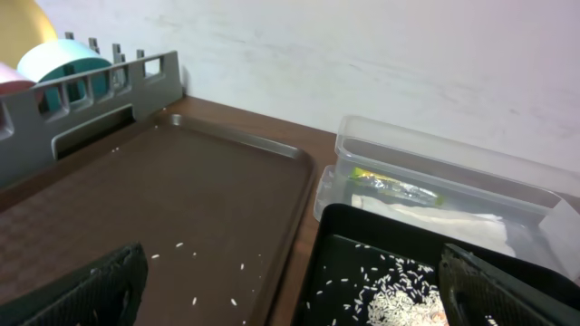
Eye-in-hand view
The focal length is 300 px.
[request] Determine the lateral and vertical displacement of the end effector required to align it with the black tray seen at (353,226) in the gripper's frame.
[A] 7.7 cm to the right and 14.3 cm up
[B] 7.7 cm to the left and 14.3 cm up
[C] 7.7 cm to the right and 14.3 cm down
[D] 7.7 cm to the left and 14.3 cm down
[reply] C
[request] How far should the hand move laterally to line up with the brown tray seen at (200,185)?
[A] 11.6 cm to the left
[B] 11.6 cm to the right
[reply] A
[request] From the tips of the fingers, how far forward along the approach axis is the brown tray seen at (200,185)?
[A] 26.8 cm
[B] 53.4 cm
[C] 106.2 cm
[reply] A
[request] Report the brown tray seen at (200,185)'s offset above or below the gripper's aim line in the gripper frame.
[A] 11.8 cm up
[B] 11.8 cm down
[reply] B
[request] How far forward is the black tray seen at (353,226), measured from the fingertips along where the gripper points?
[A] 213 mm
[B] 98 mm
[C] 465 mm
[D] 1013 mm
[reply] A
